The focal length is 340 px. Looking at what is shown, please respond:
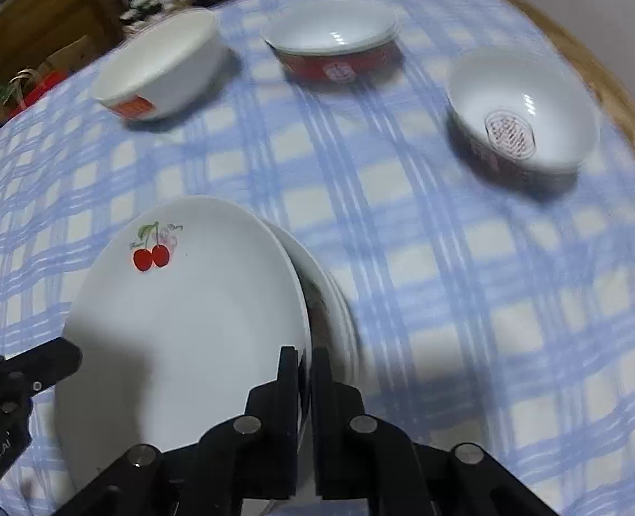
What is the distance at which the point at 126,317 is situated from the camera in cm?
18.5

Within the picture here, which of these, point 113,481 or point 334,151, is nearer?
point 113,481

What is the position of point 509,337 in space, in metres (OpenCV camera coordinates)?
(0.110, 0.044, 0.168)

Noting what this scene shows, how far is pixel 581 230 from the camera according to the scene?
0.186m

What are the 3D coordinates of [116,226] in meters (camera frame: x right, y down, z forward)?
(-0.162, -0.027, 0.242)

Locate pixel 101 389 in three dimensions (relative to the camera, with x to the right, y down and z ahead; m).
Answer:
(-0.134, 0.081, 0.170)

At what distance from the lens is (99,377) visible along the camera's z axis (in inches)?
6.78

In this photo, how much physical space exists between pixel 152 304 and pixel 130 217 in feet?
0.313

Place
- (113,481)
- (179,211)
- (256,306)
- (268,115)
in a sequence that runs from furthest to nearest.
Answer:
(268,115) → (179,211) → (256,306) → (113,481)

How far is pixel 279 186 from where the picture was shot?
0.226 metres

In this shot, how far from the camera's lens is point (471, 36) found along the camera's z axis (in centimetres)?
27.4

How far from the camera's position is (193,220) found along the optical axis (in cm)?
18.1

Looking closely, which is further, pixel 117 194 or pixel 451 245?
pixel 117 194

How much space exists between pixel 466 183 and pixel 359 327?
0.116 meters

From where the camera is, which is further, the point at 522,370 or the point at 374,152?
the point at 374,152

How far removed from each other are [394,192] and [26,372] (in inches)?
9.16

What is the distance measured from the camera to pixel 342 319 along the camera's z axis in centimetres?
18.0

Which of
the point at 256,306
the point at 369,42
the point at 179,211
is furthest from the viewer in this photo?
the point at 369,42

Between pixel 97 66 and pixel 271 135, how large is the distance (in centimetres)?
35.4

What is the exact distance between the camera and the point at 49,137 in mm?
324

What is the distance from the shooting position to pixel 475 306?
0.589 ft

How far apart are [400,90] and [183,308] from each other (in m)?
0.232

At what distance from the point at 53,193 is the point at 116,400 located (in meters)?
0.241
